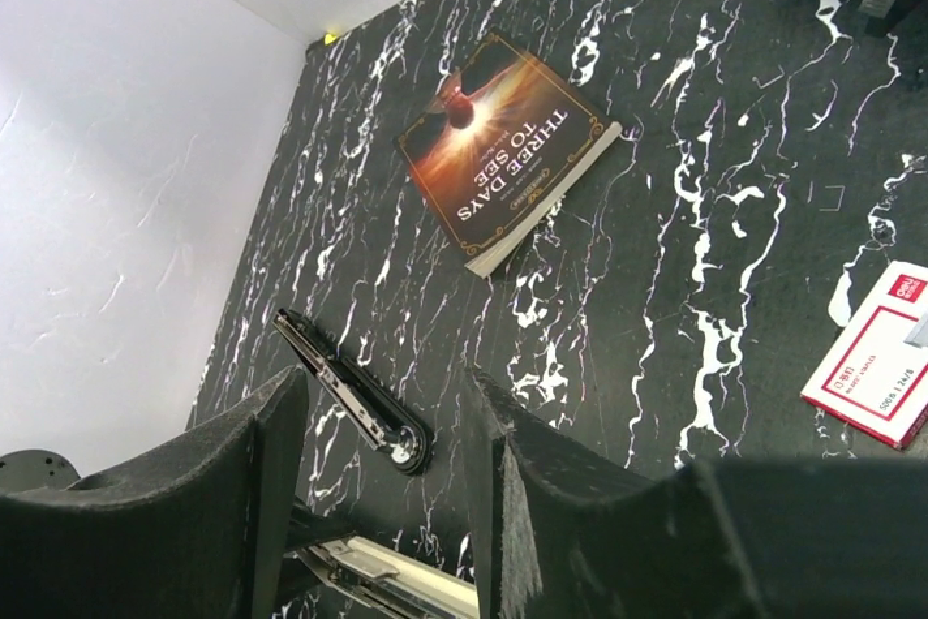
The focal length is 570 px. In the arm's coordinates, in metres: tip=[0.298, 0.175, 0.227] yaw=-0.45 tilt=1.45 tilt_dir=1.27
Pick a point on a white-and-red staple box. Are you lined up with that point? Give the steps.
White-and-red staple box: at (893, 352)
Spot straight below the gripper: (721, 486)
Gap right in the image ≈ 0.085 m
Gap up in the image ≈ 0.039 m
Image right, in the arm's axes = (cos(yaw), sin(yaw)) = (cos(-0.45), sin(-0.45)) = (0.900, -0.435)
Image up, in the arm's axes = (-sin(yaw), cos(yaw)) = (0.435, 0.900)
Move = gap right × image right + gap up × image up = 0.085 × (0.900, -0.435) + 0.039 × (0.435, 0.900) = (0.093, -0.002) m
Goal = tip + move = (0.298, 0.175) + (0.093, -0.002) = (0.391, 0.173) m
Length of the move = √(0.093² + (-0.002)²) = 0.093 m
Lined up (within 0.02 m)? 0.093 ≥ 0.02, so no
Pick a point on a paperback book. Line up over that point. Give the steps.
Paperback book: at (510, 142)
Spot straight below the gripper: (721, 486)
Gap right in the image ≈ -0.082 m
Gap up in the image ≈ 0.278 m
Image right, in the arm's axes = (cos(yaw), sin(yaw)) = (cos(-0.45), sin(-0.45)) = (0.900, -0.435)
Image up, in the arm's axes = (-sin(yaw), cos(yaw)) = (0.435, 0.900)
Move = gap right × image right + gap up × image up = -0.082 × (0.900, -0.435) + 0.278 × (0.435, 0.900) = (0.047, 0.286) m
Goal = tip + move = (0.298, 0.175) + (0.047, 0.286) = (0.345, 0.461) m
Length of the move = √(0.047² + 0.286²) = 0.290 m
Lined up before moving (within 0.02 m)? 0.290 ≥ 0.02, so no
